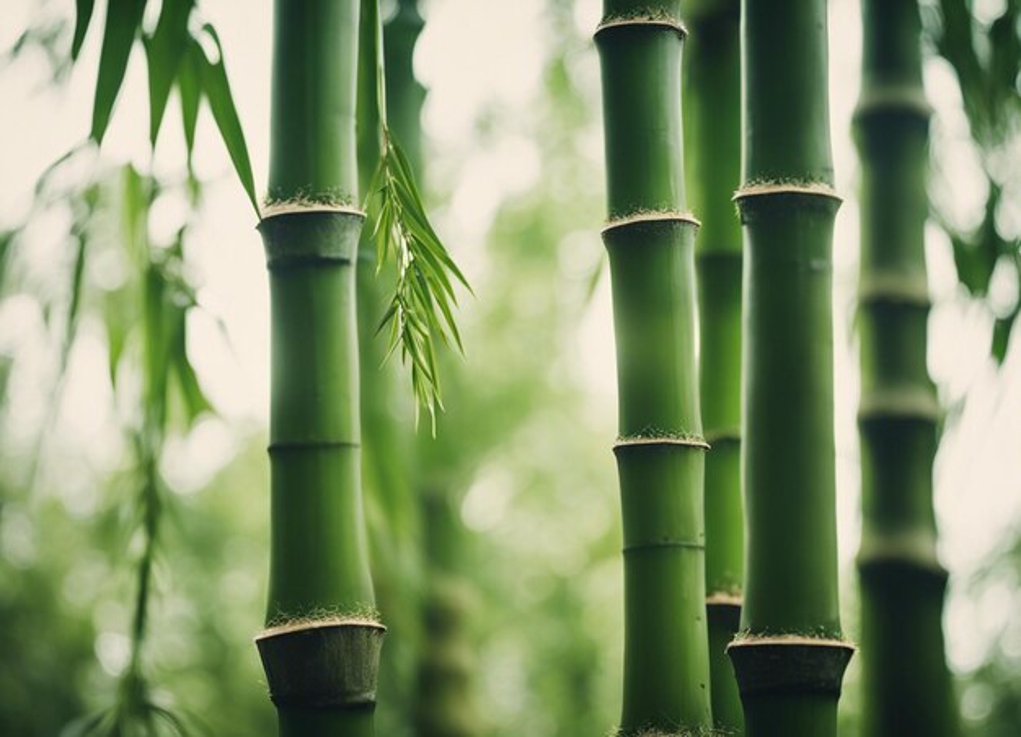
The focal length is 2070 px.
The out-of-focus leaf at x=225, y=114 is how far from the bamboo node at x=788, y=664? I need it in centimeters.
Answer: Approximately 61.3 centimeters
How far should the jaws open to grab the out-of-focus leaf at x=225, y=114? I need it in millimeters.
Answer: Approximately 19 millimeters
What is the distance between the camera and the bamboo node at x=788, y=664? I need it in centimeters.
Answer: Approximately 149.0 centimeters
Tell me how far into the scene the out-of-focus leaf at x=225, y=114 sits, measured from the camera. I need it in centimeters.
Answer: Approximately 164.0 centimeters
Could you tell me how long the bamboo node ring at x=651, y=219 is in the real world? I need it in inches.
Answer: Approximately 2.9 inches
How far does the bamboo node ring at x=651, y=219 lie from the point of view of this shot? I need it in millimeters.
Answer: Approximately 1560 millimeters
